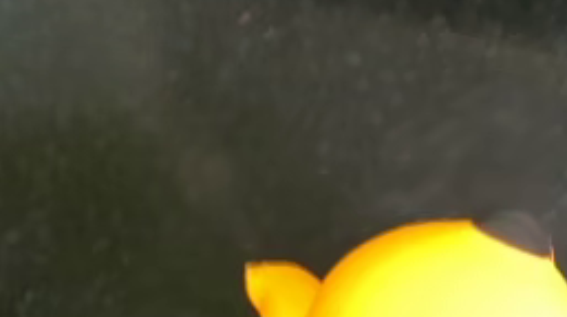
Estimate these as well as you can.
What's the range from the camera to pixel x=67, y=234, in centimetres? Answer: ~23.7 centimetres
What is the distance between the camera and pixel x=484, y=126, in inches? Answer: ~9.2 inches
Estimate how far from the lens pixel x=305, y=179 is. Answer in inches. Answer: ~9.2 inches
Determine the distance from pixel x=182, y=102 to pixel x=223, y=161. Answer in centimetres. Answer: ~2.6 centimetres
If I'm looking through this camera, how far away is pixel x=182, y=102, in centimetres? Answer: ~24.9 centimetres
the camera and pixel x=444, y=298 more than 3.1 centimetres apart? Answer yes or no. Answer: yes
